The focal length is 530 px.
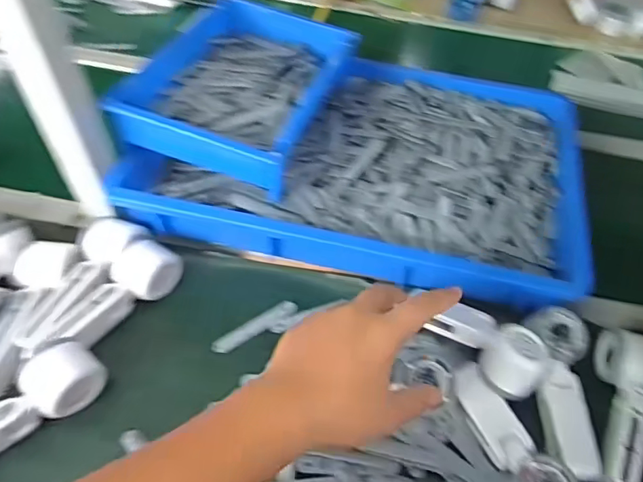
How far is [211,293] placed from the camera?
2.161ft

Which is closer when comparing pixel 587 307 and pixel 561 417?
pixel 561 417

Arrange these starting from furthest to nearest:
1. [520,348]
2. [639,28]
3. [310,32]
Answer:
1. [639,28]
2. [310,32]
3. [520,348]

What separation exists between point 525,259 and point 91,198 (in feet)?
1.72

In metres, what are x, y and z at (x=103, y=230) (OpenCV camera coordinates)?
(-0.249, -0.016, 0.649)

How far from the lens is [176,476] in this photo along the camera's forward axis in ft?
1.04

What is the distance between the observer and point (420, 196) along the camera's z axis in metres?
0.66

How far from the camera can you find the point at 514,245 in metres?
0.64

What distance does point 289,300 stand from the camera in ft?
2.10

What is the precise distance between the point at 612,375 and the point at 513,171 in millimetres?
295

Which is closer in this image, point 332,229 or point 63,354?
point 63,354

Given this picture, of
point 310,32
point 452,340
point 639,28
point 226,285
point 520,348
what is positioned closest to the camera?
point 520,348

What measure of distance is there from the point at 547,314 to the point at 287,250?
12.14 inches

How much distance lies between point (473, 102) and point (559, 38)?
49.5 centimetres

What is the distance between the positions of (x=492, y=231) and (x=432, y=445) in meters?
0.26

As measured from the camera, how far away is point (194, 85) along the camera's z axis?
0.68 m

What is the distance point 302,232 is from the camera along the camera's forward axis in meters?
0.63

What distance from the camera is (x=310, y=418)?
1.140 feet

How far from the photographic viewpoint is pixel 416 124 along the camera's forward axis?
0.73m

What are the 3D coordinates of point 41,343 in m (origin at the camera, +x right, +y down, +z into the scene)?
(-0.277, 0.099, 0.582)

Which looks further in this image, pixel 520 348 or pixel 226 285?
pixel 226 285

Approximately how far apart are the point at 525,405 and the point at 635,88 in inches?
27.37

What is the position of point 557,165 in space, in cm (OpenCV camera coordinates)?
(33.6, -10.7, 70.4)
